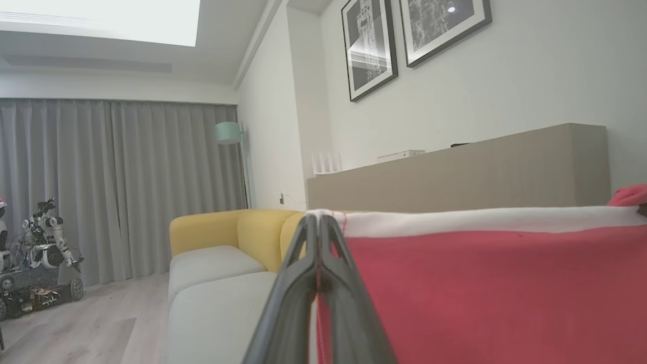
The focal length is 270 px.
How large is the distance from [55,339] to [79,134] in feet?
7.475

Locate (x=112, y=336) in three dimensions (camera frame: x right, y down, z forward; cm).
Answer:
(-132.9, 97.3, 157.4)

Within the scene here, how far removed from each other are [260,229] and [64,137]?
2.686m

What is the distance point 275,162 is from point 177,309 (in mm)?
1608

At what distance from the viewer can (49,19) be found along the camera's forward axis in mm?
2188

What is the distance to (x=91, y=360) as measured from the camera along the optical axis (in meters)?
1.295

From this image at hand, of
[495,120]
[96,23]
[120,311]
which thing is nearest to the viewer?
[495,120]

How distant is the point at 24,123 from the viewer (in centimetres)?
267.7

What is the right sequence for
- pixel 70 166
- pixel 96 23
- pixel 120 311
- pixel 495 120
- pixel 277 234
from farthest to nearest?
pixel 70 166 > pixel 96 23 > pixel 120 311 > pixel 277 234 > pixel 495 120

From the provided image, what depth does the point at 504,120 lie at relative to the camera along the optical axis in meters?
1.032

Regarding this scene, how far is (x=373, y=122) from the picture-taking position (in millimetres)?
1703

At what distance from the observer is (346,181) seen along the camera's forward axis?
1506mm

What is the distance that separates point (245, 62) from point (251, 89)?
0.296m

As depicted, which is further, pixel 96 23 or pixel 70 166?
pixel 70 166

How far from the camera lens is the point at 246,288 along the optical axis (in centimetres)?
121.3

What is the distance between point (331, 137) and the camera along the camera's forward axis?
2122mm

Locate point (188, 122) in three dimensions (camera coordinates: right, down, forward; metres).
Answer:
(-1.732, -0.767, 3.495)

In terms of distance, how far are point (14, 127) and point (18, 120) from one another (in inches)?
3.37

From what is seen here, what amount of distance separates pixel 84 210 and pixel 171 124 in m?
1.370

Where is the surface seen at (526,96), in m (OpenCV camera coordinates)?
(0.701, -0.297, 0.961)

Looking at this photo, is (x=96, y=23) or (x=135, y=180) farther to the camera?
(x=135, y=180)

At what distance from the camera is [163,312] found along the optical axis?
6.303ft

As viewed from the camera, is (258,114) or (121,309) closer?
(121,309)
